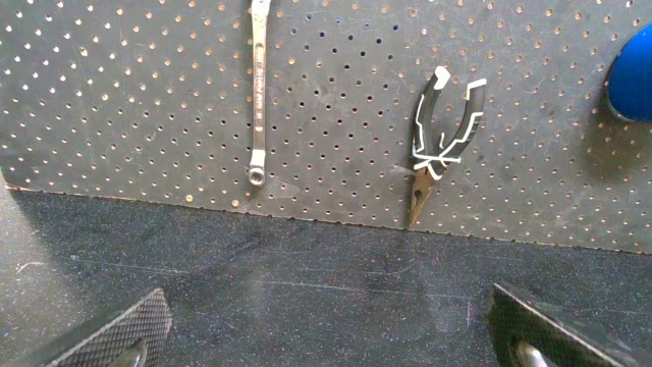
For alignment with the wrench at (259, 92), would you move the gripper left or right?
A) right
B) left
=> B
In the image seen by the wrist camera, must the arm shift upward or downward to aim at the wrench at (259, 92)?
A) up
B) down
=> A
